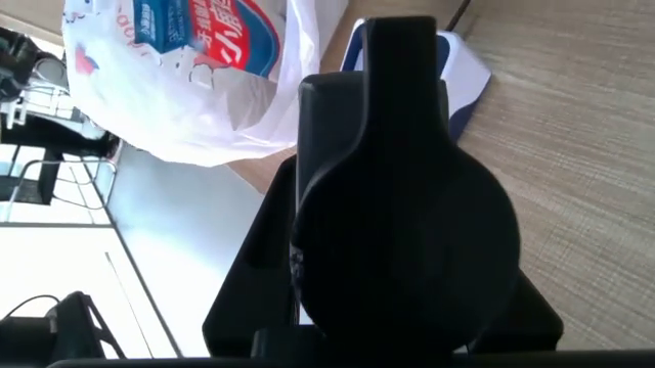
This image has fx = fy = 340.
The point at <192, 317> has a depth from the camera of 1801 mm.
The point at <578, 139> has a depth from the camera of 219 mm.
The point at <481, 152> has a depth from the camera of 258 mm.
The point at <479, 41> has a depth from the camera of 275 mm.
